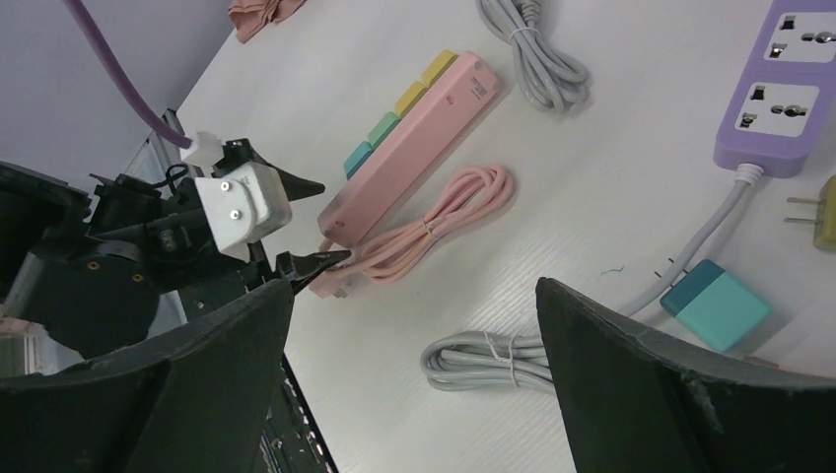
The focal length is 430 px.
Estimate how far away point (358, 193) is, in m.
0.417
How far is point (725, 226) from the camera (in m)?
0.288
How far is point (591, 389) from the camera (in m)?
0.102
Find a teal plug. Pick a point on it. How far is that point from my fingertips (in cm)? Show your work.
Where the fingertips would meet: pixel (411, 286), depth ≈ 15.0 cm
Teal plug: pixel (709, 301), depth ≈ 25.9 cm
Ahead = object depth - fingertip depth = 25.9 - 15.0 = 10.9 cm
Right of the fingertips ≈ 18.2 cm
Down from the fingertips ≈ 2.2 cm
Total distance = √(ahead² + right² + down²) = √(10.9² + 18.2² + 2.2²) = 21.3 cm
